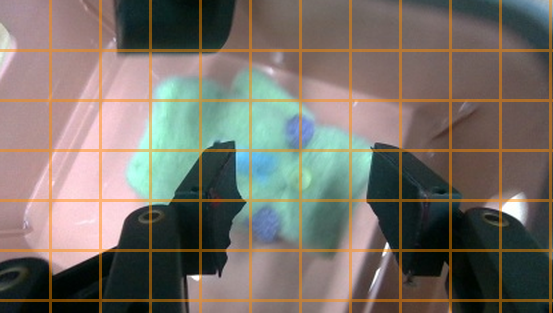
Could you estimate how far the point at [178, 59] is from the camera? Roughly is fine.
I'd say 209 millimetres.
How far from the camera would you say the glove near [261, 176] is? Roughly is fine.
139 millimetres.
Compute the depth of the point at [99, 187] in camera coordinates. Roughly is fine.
About 200 millimetres.
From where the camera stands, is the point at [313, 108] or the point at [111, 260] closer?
The point at [111, 260] is nearer the lens.
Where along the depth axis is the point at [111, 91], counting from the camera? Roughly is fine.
214 millimetres.
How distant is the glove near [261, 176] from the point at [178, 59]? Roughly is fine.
My estimate is 124 millimetres.
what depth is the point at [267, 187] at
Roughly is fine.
Close to 140 millimetres.
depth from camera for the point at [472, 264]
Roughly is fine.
About 60 millimetres from the camera.
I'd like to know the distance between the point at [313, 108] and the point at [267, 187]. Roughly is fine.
About 67 millimetres apart.
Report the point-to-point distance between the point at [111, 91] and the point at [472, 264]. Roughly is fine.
~236 millimetres
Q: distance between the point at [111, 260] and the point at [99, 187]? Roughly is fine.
roughly 158 millimetres
